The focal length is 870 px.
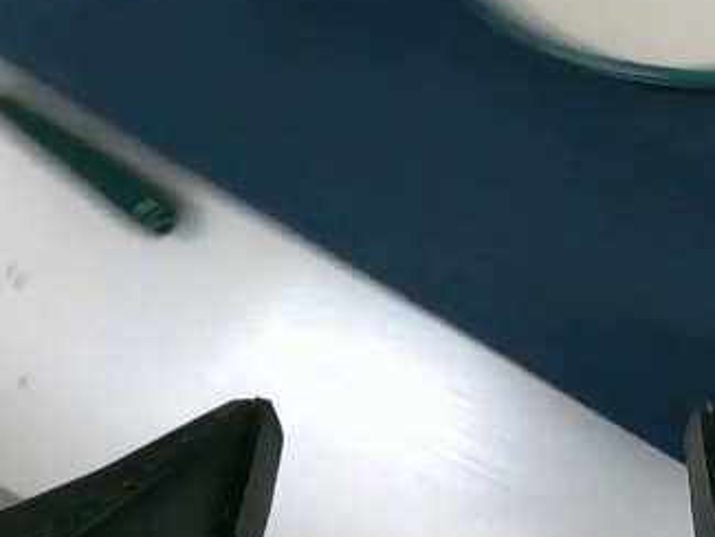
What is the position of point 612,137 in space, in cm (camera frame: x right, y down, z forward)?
(7.6, -3.9, 25.0)

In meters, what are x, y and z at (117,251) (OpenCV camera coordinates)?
(-0.082, -0.005, 0.322)

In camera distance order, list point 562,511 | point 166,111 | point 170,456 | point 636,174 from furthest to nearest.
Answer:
point 166,111
point 562,511
point 636,174
point 170,456

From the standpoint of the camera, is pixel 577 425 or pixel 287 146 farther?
pixel 287 146

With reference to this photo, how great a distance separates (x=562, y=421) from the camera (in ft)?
0.885

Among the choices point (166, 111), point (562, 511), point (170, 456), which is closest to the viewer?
point (170, 456)

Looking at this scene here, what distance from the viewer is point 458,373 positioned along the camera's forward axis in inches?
11.05

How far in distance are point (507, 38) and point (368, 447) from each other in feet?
0.466

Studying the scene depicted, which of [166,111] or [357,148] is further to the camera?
[166,111]

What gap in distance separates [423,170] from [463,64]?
34 millimetres

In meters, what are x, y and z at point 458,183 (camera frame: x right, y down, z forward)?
(0.032, -0.026, 0.269)

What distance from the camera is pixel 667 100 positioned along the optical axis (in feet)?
0.798

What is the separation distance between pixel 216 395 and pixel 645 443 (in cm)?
15.0

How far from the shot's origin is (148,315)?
0.322 metres

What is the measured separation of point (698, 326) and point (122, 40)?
20.8 cm

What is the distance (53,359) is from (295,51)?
0.488 feet

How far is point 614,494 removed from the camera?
0.876 feet

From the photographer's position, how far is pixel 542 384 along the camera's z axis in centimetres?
27.0

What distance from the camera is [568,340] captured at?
0.263m

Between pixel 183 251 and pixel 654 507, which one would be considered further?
pixel 183 251

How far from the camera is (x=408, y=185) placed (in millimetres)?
275

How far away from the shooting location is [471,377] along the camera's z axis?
27.9 cm

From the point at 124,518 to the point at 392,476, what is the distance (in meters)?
0.201
